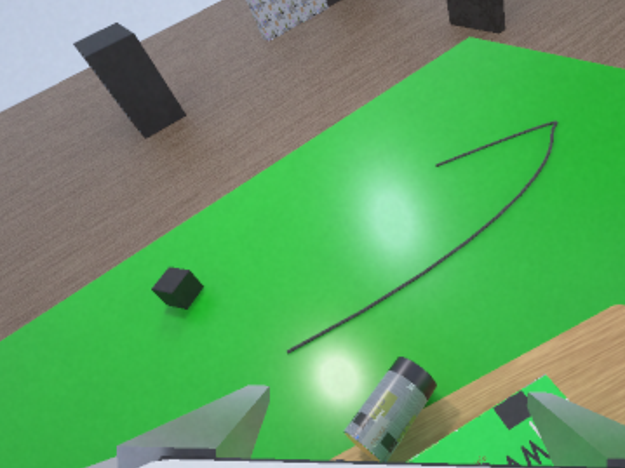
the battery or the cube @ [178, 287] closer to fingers battery
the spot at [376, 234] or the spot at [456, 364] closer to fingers spot at [456, 364]
